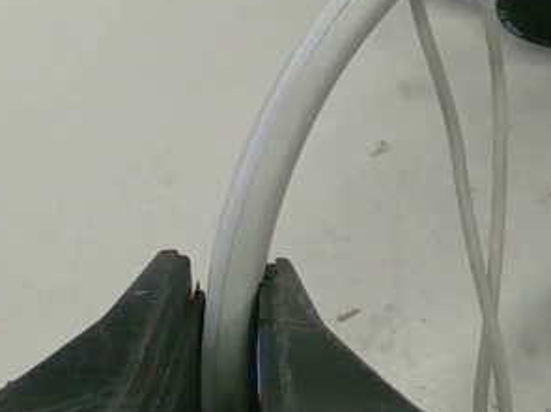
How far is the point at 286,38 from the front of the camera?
48.4cm

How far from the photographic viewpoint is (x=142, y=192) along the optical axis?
479 millimetres

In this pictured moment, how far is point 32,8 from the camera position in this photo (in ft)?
1.81

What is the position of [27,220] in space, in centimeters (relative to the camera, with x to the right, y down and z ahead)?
(-15.4, 0.9, 49.7)

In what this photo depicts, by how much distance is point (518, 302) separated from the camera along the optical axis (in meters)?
0.40

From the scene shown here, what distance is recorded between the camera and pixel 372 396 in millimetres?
84

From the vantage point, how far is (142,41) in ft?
1.69

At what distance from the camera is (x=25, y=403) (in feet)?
0.26

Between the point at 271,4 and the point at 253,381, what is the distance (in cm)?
40.1

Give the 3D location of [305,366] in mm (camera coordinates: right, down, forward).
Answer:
(3, 18, 92)

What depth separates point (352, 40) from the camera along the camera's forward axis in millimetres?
124

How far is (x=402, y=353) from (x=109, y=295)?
0.17m

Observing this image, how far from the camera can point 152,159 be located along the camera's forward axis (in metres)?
0.48

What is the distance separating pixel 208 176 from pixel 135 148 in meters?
0.05

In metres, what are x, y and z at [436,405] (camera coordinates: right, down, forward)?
(0.077, 0.095, 0.392)

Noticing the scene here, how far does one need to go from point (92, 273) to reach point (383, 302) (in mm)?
172
